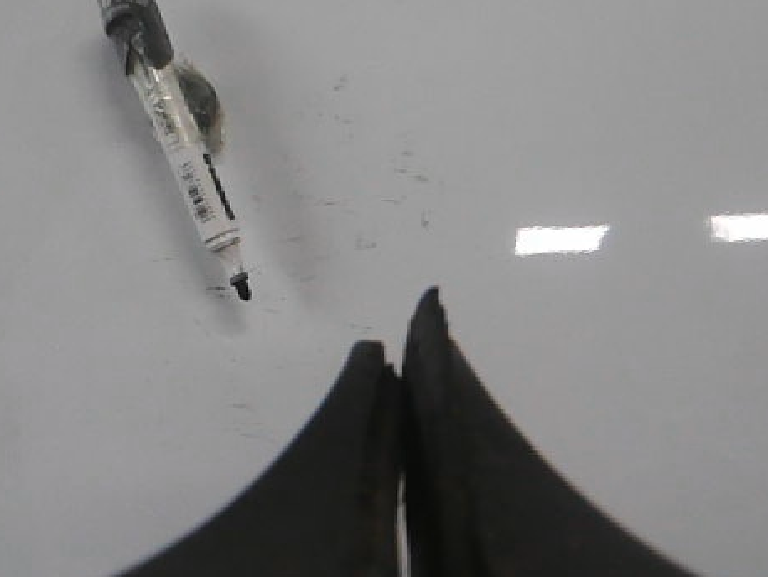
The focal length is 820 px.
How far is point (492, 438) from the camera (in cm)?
9.0
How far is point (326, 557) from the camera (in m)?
0.064
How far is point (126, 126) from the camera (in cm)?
34.5
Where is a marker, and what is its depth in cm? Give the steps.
Location: (176, 123)
Edge pixels: (159, 143), (222, 114)
Size in pixels = √((222 − 159)² + (143 − 114)²) = 69 px
Real size ≈ 2.9 cm
Distance = focal length × real size ÷ size in pixels = 820 × 2.9 ÷ 69 = 34.5 cm
